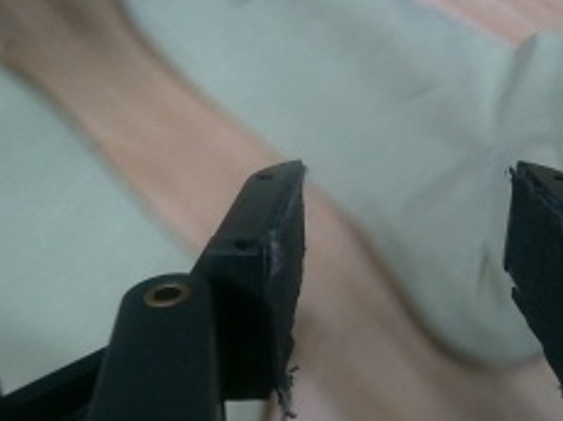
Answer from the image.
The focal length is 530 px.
1. Which one is more in the foreground, the spot at pixel (469,139) or the spot at pixel (106,83)?
the spot at pixel (469,139)
2. Depth reading at the spot at pixel (303,288)? Report lengths in cm. No need to be exact.
15 cm
3. Find the depth of the spot at pixel (439,268). Report lengths in cm. No need to be exact.
14 cm
4. I need the actual distance from the spot at pixel (430,344) to the spot at pixel (439,268), not the on-screen one. Report lengths in cm. No need to be exact.
2 cm
5. Find the depth of the spot at pixel (449,173). Report lengths in cm. No need to be exact.
15 cm
6. From the camera, how far is the spot at pixel (430,344)? Report lengths in cm. No need to be exact.
14 cm
7. Give me the range from the camera to the spot at pixel (84,329). Report lengths in cm. No need to be exact.
16 cm
